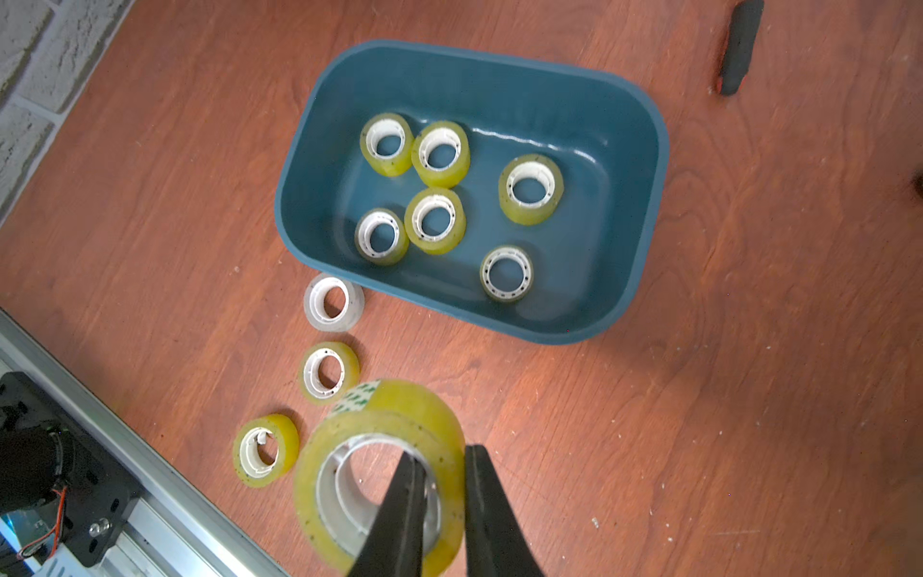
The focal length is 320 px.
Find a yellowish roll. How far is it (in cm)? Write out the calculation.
Position in the image: (257, 473)
Edges: (251, 421), (279, 477)
Size in pixels = √((279 - 251)² + (477 - 421)²) = 63 px
Real size ≈ 4.7 cm
Depth = focal length × real size / size in pixels = 320 × 4.7 / 63 = 23.9 cm
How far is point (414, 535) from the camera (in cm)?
6.4
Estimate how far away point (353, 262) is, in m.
0.28
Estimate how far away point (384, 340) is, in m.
0.27
